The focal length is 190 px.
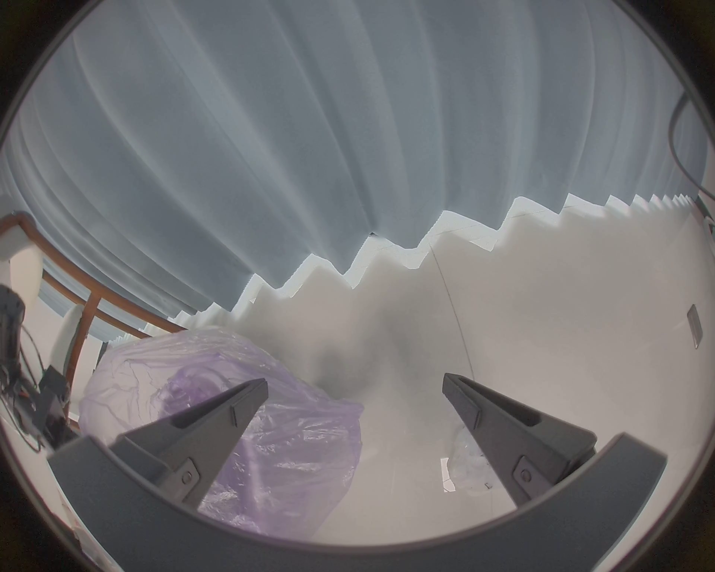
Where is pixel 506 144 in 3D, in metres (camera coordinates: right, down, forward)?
(0.243, -0.233, 0.216)

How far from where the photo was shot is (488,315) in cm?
31.8

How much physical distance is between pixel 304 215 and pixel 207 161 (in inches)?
8.45

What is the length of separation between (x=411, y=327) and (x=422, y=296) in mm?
69

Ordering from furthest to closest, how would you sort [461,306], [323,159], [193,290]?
1. [193,290]
2. [461,306]
3. [323,159]

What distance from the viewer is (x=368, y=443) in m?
0.280

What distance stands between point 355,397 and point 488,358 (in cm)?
24.8

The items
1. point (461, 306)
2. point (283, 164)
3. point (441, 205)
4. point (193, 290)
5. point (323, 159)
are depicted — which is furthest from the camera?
point (193, 290)

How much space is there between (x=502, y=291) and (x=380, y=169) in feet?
1.065

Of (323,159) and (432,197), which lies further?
(432,197)

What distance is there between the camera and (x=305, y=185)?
289 mm

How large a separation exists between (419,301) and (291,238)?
1.131 feet

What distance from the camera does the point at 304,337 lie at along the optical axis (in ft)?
1.422

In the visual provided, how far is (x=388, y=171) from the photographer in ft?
0.919

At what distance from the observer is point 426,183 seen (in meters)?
0.323

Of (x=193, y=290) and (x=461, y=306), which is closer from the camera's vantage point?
(x=461, y=306)

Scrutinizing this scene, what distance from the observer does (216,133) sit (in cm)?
23.7

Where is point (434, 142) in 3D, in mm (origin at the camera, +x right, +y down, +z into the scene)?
(133, -250, 267)

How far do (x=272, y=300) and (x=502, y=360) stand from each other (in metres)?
0.569

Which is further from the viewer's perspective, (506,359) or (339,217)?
(339,217)

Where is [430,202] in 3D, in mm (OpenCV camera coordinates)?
(153, -177, 365)

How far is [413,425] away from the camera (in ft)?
0.901

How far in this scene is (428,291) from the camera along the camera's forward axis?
39.0cm
